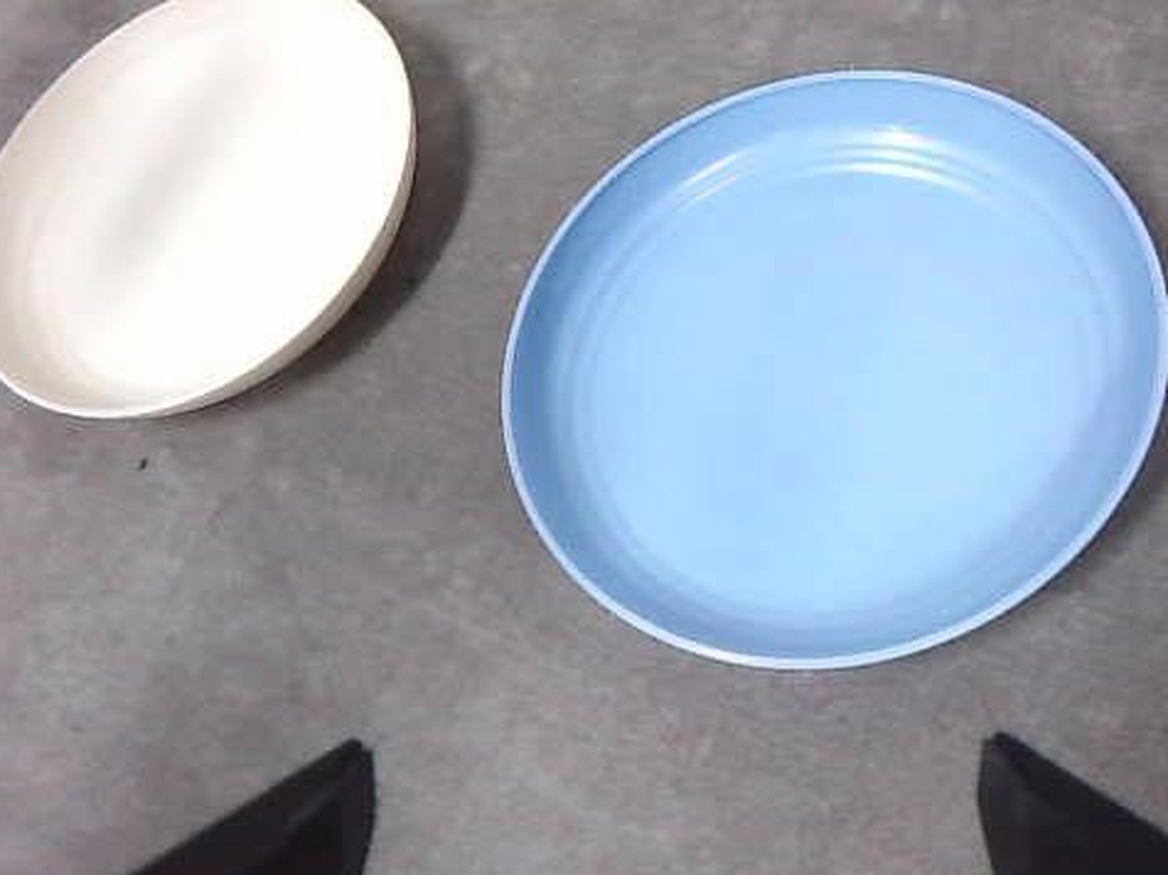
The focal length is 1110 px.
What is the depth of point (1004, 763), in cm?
11.4
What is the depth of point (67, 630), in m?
0.404
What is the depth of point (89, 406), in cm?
40.5
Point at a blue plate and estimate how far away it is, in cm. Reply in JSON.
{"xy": [839, 362], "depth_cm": 35.5}
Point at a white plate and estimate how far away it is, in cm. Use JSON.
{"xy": [190, 195], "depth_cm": 45.7}
